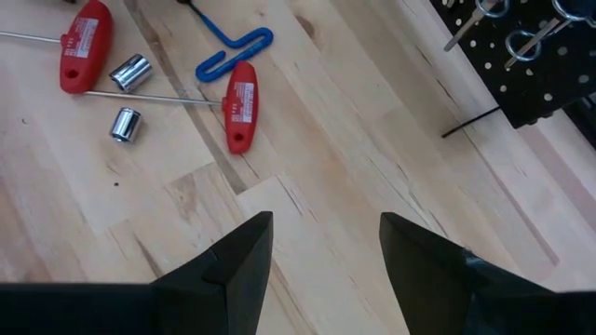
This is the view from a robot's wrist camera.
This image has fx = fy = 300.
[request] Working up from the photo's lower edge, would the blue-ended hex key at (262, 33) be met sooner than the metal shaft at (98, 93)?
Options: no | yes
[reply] no
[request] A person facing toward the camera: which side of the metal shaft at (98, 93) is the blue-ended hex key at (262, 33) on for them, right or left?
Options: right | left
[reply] left
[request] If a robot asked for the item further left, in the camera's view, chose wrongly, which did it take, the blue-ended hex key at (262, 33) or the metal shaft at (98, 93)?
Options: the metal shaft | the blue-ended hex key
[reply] the blue-ended hex key
